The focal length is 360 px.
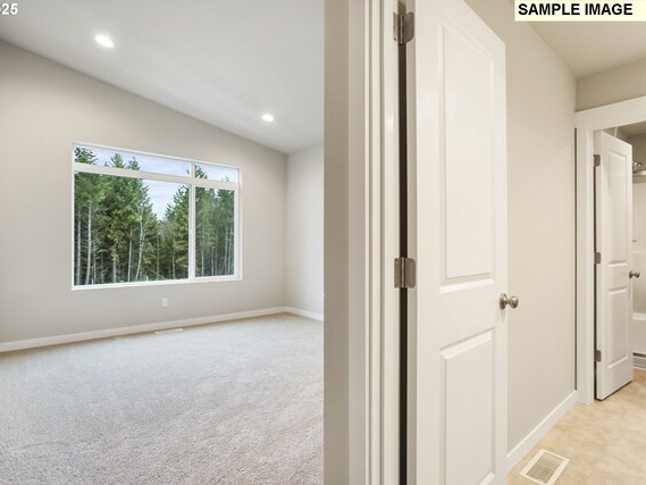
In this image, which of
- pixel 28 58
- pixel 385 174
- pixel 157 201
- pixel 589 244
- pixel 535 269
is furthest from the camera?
pixel 157 201

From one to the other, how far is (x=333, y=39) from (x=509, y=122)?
1.19 meters

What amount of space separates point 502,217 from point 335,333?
0.96 m

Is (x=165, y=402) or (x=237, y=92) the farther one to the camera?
(x=237, y=92)

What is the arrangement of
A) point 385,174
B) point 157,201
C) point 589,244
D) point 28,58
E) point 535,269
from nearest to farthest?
point 385,174
point 535,269
point 589,244
point 28,58
point 157,201

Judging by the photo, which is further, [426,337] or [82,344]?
[82,344]

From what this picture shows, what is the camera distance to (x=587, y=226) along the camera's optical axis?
2554 mm

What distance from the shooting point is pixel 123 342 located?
4.20 metres

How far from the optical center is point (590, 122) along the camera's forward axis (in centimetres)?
257

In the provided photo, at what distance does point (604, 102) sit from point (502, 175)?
5.74 ft

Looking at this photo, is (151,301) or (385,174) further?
(151,301)

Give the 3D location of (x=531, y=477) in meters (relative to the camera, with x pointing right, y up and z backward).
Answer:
(1.03, -1.16, -1.75)

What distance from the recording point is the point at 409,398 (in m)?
1.10

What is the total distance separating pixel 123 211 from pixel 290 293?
2767 mm

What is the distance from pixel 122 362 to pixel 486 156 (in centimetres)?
364

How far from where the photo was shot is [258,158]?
19.2ft

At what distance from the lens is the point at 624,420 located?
7.59 feet

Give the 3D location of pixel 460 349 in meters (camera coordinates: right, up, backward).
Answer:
(0.50, -0.39, -1.29)

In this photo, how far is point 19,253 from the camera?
13.0 ft

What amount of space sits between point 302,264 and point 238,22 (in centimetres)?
354

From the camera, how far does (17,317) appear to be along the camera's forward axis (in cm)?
394

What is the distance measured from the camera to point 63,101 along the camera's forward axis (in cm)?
420

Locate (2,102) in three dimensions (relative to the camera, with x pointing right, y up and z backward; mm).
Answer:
(-3392, 1481, -3850)
